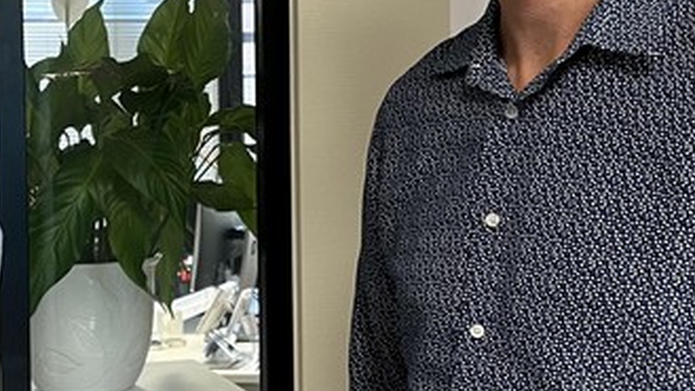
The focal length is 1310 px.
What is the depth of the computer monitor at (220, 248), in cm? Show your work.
Opposite edges: (204, 207), (204, 288)
Actual span ≈ 14.3 cm
Span in the image = 288 - 207 = 81 px
Depth = focal length × actual span / span in the image = 1310 × 14.3 / 81 = 231.3 cm
